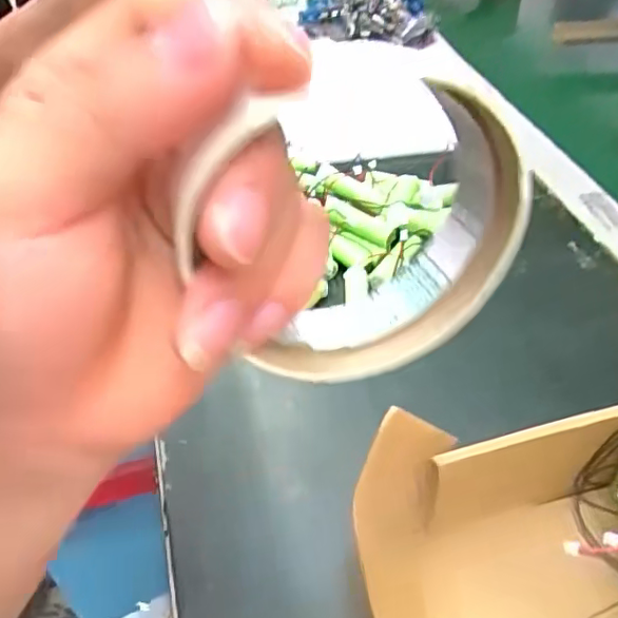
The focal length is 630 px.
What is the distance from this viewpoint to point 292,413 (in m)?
0.331

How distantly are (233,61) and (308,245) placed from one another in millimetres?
55

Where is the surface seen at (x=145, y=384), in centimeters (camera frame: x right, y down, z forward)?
(-3.9, 1.8, 15.0)

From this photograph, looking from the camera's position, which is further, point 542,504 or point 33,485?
point 542,504

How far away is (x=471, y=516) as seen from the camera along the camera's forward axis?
27.1cm

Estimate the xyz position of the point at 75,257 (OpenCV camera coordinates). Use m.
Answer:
(-0.046, -0.010, 0.124)

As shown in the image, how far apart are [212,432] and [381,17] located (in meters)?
0.533

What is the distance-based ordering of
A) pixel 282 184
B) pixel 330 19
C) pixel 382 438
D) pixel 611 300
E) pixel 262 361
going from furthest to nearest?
pixel 330 19, pixel 611 300, pixel 382 438, pixel 262 361, pixel 282 184

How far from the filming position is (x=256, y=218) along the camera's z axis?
0.427ft

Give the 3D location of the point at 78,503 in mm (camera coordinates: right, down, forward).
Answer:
(-70, 59, 192)

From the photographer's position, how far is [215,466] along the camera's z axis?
12.48 inches

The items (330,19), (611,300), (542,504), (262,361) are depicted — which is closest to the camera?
(262,361)

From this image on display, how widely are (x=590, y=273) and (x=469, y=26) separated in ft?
2.202

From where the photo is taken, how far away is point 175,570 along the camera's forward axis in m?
0.281

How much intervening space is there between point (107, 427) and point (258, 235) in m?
0.063

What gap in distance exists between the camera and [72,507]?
18.9 cm

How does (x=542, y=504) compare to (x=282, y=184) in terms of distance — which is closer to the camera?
(x=282, y=184)

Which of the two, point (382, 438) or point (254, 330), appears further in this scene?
point (382, 438)

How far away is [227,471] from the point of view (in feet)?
1.034

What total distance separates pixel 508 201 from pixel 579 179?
370 millimetres

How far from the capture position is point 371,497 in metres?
0.255

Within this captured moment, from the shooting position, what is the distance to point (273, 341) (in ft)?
0.545

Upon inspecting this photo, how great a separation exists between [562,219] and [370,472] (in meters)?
0.286
